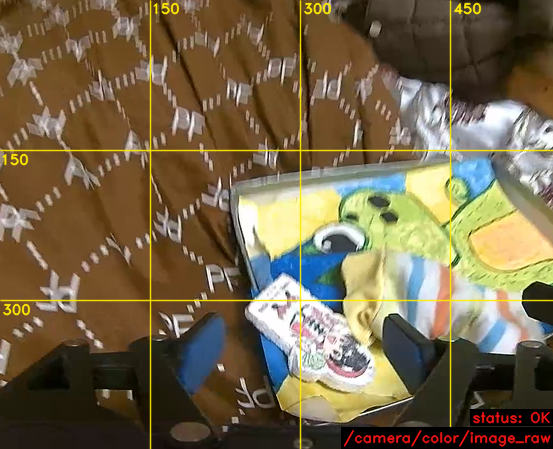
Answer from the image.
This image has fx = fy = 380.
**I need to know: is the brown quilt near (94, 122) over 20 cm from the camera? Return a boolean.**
true

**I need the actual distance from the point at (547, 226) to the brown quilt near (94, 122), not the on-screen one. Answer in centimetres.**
48.8 cm

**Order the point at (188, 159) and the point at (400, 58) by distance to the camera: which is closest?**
the point at (188, 159)

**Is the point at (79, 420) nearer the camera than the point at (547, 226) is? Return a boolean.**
true

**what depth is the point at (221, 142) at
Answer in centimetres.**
37.2 cm

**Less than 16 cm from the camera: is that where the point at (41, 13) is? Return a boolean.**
false

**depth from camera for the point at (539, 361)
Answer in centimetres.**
7.5 cm

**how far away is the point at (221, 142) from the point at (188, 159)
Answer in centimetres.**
4.1 cm

